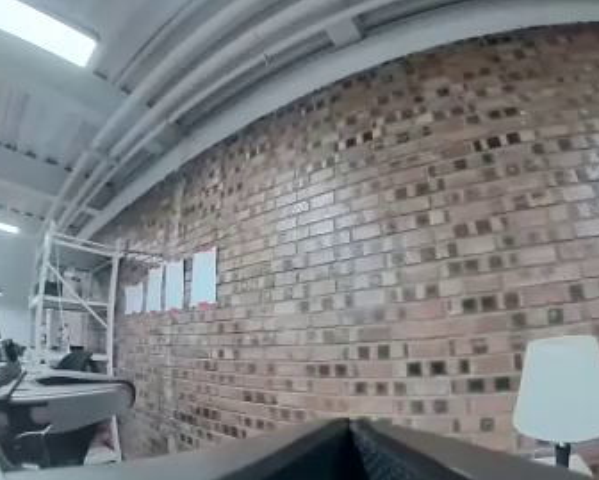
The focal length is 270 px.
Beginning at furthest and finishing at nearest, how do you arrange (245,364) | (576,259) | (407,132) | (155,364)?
(155,364), (245,364), (407,132), (576,259)

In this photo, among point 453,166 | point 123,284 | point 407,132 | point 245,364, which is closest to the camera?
point 453,166

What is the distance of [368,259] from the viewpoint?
0.897m

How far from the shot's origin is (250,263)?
4.015 feet

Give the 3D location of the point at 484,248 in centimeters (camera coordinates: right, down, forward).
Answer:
(54.7, 1.4, 68.1)

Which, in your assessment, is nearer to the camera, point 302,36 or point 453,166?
point 453,166

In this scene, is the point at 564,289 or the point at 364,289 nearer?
the point at 564,289

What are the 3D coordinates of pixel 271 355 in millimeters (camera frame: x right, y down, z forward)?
(-121, 462, 1019)

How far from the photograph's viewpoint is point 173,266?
5.314 ft

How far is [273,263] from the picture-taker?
3.746 feet

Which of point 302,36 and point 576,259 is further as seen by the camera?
point 302,36

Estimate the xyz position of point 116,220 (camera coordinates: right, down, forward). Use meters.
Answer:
(-1.886, -0.238, 2.591)

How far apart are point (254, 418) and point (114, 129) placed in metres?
2.325

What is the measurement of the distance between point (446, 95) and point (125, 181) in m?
3.018

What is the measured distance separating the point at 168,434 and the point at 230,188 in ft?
4.879

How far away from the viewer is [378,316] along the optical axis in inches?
32.12

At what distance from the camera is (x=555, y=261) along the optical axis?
54.7cm

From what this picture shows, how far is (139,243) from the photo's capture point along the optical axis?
2041 mm

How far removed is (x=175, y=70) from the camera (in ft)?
5.175

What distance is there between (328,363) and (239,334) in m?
0.465

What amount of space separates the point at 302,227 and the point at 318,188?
0.177 metres

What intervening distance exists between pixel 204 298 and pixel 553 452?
155.2 cm

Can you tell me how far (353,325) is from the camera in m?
0.857
